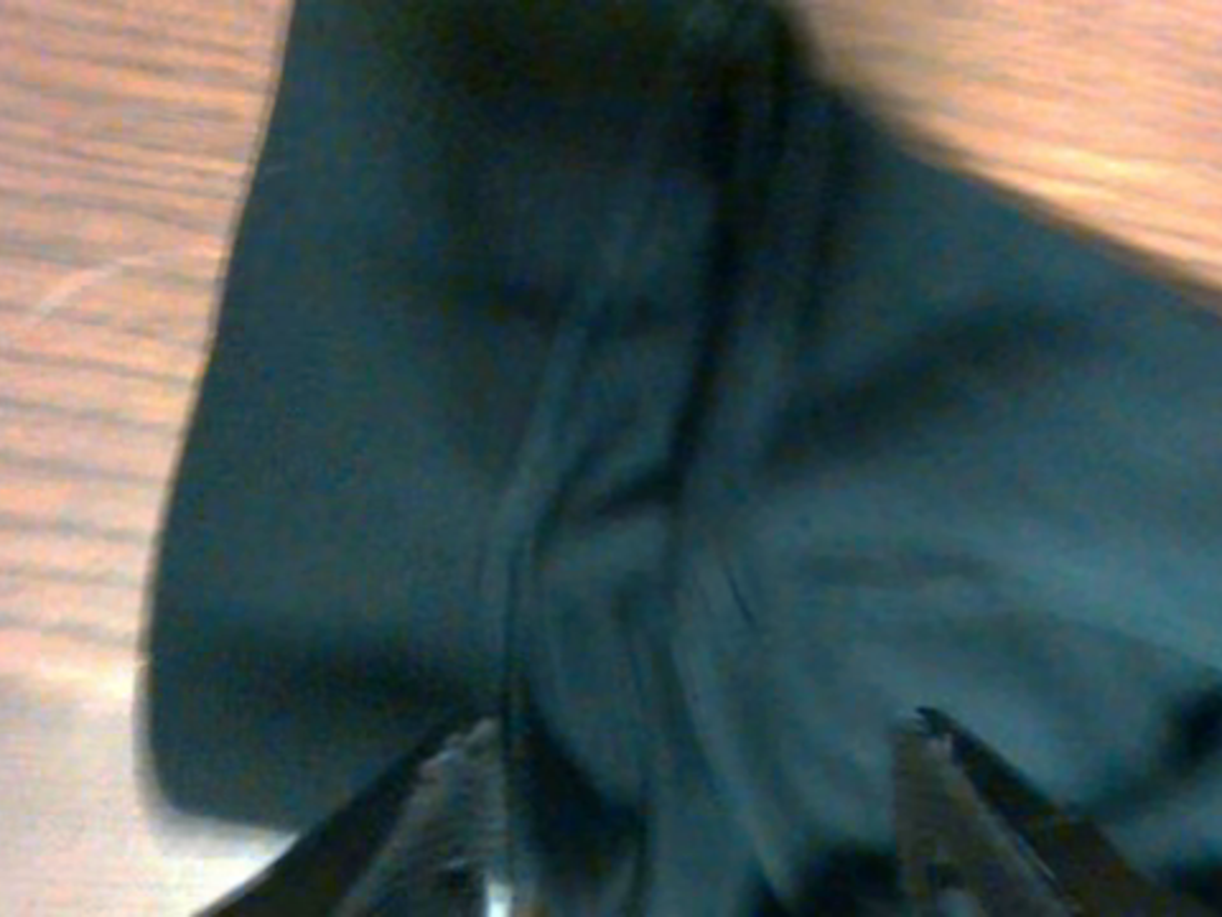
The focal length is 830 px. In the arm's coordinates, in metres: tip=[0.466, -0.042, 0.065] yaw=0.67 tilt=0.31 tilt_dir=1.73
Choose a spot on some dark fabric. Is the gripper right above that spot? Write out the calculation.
Dark fabric: at (719, 454)
Where the gripper would land: (637, 559)
Gap right in the picture ≈ 0.016 m
Gap up in the picture ≈ 0.020 m
Picture right, in the arm's axes = (cos(yaw), sin(yaw)) = (cos(0.67), sin(0.67)) = (0.784, 0.621)
Picture up, in the arm's axes = (-sin(yaw), cos(yaw)) = (-0.621, 0.784)
Move = gap right * picture right + gap up * picture up = 0.016 * (0.784, 0.621) + 0.020 * (-0.621, 0.784) = (0.000, 0.026) m
Goal = tip + move = (0.466, -0.042) + (0.000, 0.026) = (0.466, -0.016) m
Length of the move = sqrt(0.000^2 + 0.026^2) = 0.026 m
Lined up (within 0.02 m)? 0.026 >= 0.02, so no
